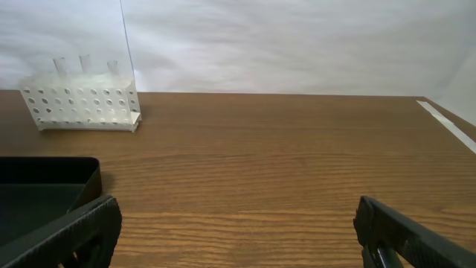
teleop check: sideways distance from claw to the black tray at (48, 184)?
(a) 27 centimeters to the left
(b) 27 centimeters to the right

a

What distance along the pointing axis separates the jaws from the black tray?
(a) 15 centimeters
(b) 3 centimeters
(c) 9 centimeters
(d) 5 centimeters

a

